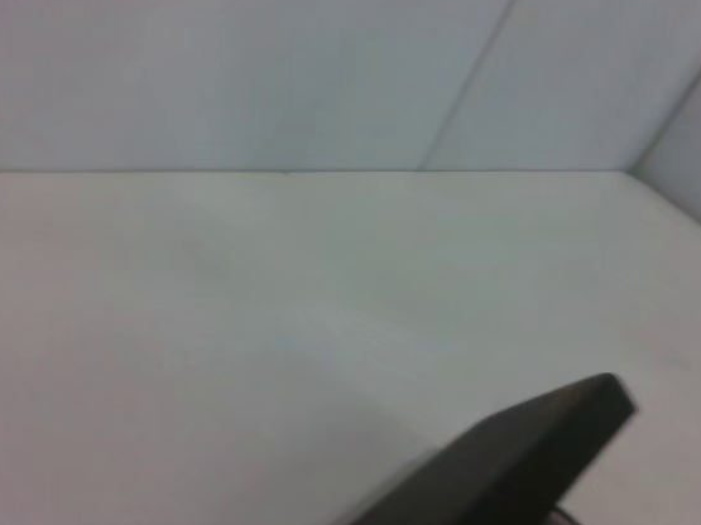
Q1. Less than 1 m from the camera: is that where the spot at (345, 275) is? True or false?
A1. True

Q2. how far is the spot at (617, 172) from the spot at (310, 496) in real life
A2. The real-world distance between the spot at (310, 496) and the spot at (617, 172) is approximately 69.4 cm.

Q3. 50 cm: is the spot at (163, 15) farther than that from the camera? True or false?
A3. False

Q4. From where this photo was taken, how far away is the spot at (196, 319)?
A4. The spot at (196, 319) is at a depth of 33.8 cm.

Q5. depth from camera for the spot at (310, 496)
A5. The camera sees the spot at (310, 496) at a depth of 28.6 cm.

